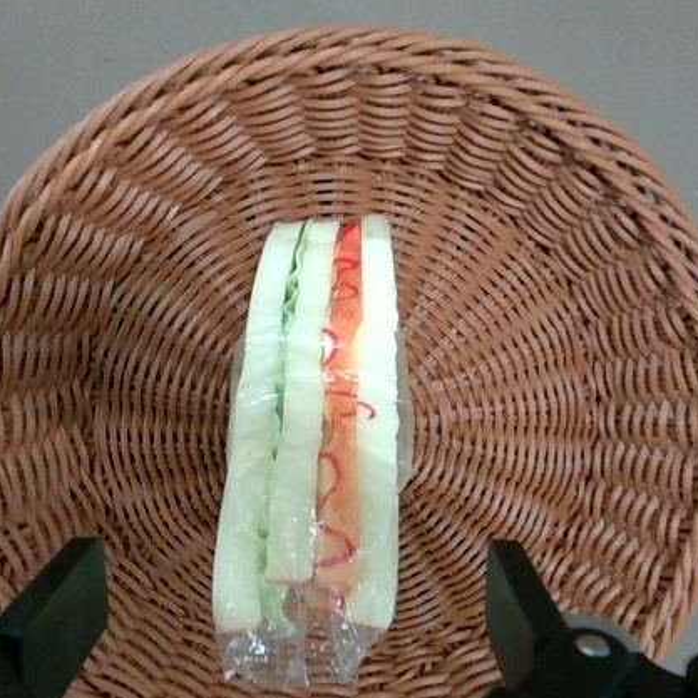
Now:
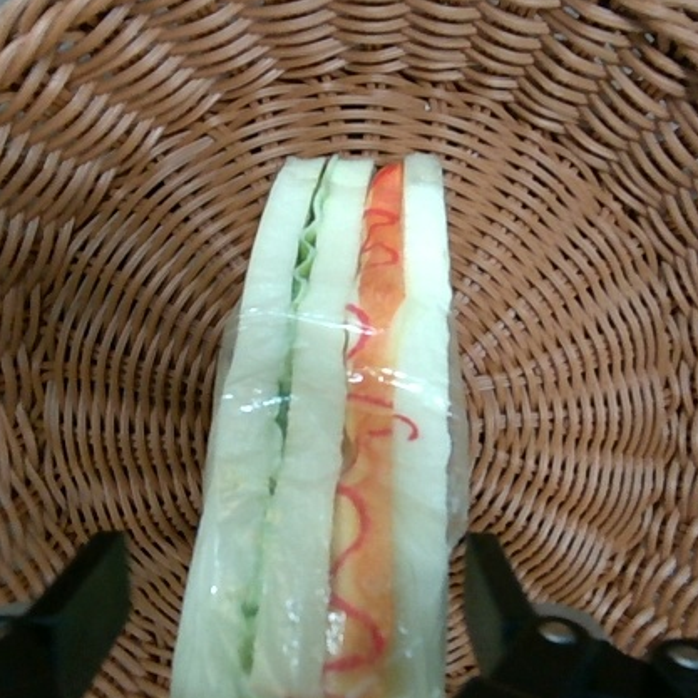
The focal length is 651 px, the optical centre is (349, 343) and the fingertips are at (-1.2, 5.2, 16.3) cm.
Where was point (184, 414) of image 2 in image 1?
[204, 424]
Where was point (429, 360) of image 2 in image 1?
[382, 363]
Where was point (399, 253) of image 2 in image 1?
[359, 289]
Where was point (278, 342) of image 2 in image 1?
[274, 356]
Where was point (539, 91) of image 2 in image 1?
[461, 162]
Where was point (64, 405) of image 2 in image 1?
[109, 424]
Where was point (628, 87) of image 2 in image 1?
[523, 158]
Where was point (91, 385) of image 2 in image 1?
[130, 406]
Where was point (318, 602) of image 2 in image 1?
[308, 519]
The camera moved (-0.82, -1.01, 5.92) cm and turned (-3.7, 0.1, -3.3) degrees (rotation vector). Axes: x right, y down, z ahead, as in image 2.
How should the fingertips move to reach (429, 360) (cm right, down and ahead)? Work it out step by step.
Same point in image 1: (382, 363)
Lens distortion: small
Corrected for the turn = (382, 363) rotated by (3.7, -0.1, 3.3) degrees = (381, 323)
Parallax in x = 381 − 429 = -48 px
Pixels from centre = 381 − 349 = 32 px
Depth = (focal length × move right − pixels from centre × move ahead) ÷ parallax = (651 × (-0.82) − 32 × 5.92) ÷ (-48) = (-533.82 − 189.44) ÷ (-48) = -723.26 ÷ (-48) = 15.1 cm
Right of the camera = (x − centre x) × depth ÷ focal length = (429 − 349) × 15.1 ÷ 651 = 1.9 cm
Down from the camera = (y − centre y) × depth ÷ focal length = (360 − 343) × 15.1 ÷ 651 = 0.4 cm
Offset = (right, down, depth) − fingertips = (1.9, 0.4, 15.1) − (-1.2, 5.2, 16.3) = (3.1, -4.8, -1.2) cm
Would closing now pinch that exact spot? no
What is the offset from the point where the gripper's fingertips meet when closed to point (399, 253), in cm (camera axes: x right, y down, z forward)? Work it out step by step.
Same point in image 1: (359, 289)
Lens distortion: small
Corrected for the turn = (359, 289) rotated by (3.7, -0.1, 3.3) degrees = (362, 247)
Parallax in x = 362 − 399 = -37 px
Pixels from centre = 362 − 349 = 13 px
Depth = (focal length × move right − pixels from centre × move ahead) ÷ parallax = (651 × (-0.82) − 13 × 5.92) ÷ (-37) = (-533.82 − 76.96) ÷ (-37) = -610.78 ÷ (-37) = 16.5 cm
Right of the camera = (x − centre x) × depth ÷ focal length = (399 − 349) × 16.5 ÷ 651 = 1.3 cm
Down from the camera = (y − centre y) × depth ÷ focal length = (253 − 343) × 16.5 ÷ 651 = -2.3 cm
Offset = (right, down, depth) − fingertips = (1.3, -2.3, 16.5) − (-1.2, 5.2, 16.3) = (2.5, -7.5, 0.2) cm
Would closing now pinch that exact spot? no
